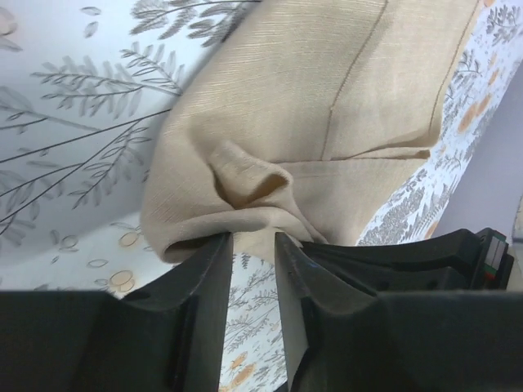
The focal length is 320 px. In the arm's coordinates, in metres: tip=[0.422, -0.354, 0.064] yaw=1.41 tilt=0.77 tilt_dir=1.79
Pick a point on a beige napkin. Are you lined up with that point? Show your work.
Beige napkin: at (311, 114)
Where the gripper would land, going straight down: (230, 220)
Gap right in the image ≈ 0.075 m
Gap up in the image ≈ 0.031 m
Image right, in the arm's axes = (cos(yaw), sin(yaw)) = (cos(1.41), sin(1.41)) = (0.160, 0.987)
Image up, in the arm's axes = (-sin(yaw), cos(yaw)) = (-0.987, 0.160)
Move = gap right · image right + gap up · image up = 0.075 · (0.160, 0.987) + 0.031 · (-0.987, 0.160) = (-0.019, 0.079) m
Goal = tip + move = (0.422, -0.354) + (-0.019, 0.079) = (0.403, -0.275) m
Length of the move = √((-0.019)² + 0.079²) = 0.081 m
Lined up (within 0.02 m)? 0.081 ≥ 0.02, so no
